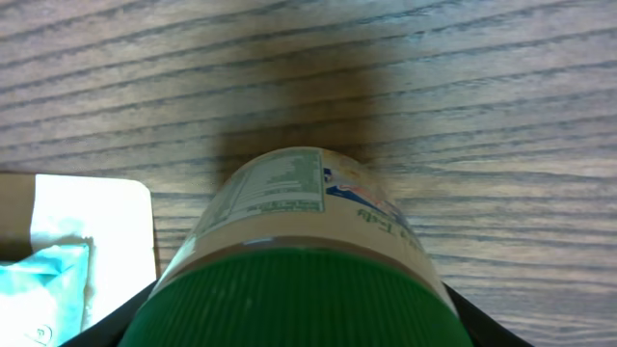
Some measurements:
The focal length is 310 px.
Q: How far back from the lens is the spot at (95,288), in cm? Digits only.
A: 13
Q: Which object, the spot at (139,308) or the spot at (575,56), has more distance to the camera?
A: spot at (575,56)
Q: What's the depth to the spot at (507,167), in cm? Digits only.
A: 11
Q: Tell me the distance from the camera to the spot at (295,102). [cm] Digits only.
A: 10
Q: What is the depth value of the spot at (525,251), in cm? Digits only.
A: 12
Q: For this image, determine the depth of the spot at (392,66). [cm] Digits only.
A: 10
